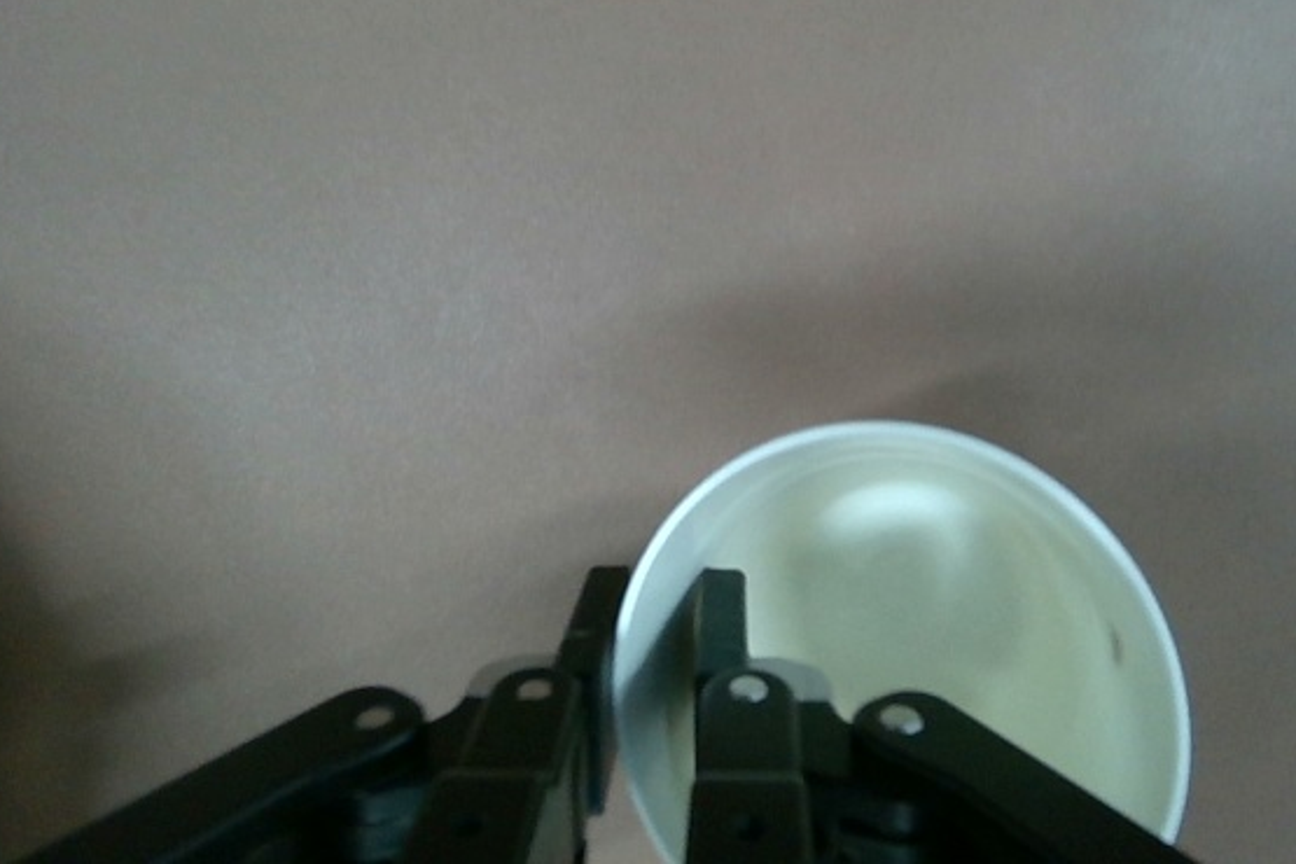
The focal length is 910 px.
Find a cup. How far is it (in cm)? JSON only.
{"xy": [946, 610], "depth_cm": 18.9}
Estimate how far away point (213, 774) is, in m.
0.100
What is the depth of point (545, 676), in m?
0.122
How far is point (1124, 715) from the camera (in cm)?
14.8
